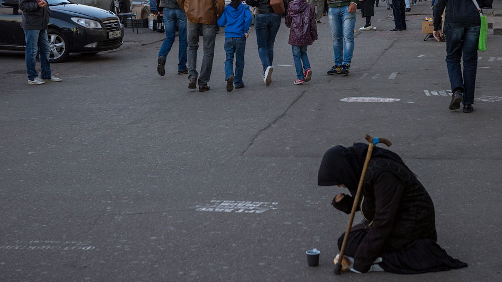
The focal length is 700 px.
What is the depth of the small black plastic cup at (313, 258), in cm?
374.8
